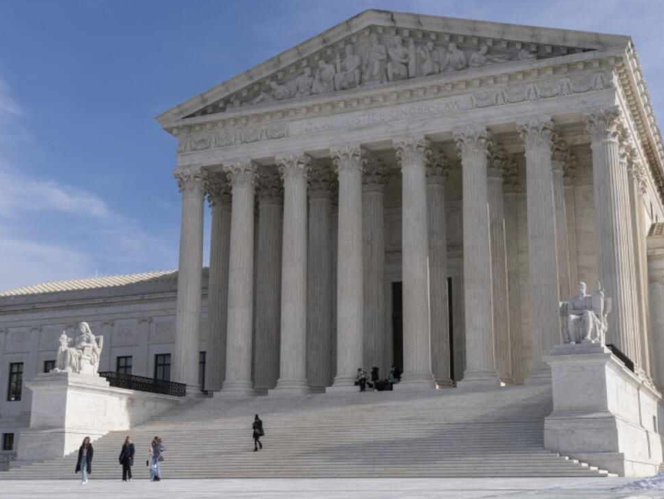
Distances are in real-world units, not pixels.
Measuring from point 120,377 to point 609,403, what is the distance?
67.8 feet

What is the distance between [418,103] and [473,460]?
1849 cm

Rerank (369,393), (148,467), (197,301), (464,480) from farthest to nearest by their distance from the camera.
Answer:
1. (197,301)
2. (369,393)
3. (148,467)
4. (464,480)

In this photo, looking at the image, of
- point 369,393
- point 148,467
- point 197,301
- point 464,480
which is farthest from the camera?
point 197,301

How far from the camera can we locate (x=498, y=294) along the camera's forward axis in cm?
4028

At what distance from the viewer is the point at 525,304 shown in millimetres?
42255

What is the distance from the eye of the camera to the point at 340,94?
135 ft

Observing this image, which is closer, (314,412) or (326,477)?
(326,477)

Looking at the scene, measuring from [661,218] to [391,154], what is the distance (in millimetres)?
18458

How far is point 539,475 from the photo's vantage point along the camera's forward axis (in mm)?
24789

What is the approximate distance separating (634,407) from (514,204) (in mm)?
14259

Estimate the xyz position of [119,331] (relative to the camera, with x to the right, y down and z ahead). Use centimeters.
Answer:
(-1305, 501, 5626)

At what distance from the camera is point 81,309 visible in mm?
57921

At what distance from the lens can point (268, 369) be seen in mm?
44383

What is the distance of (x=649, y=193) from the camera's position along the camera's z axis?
4744 cm

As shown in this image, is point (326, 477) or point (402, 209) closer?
point (326, 477)

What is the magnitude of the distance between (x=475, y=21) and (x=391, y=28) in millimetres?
4110

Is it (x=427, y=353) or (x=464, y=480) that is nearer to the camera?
(x=464, y=480)

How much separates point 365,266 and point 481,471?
1816 centimetres

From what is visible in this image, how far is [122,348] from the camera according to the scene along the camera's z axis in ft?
184

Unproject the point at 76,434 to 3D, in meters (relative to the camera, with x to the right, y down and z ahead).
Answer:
(-9.56, 6.91, 34.26)

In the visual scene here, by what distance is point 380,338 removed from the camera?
42543mm

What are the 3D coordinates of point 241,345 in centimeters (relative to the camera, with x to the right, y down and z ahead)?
(-416, 440, 4180)
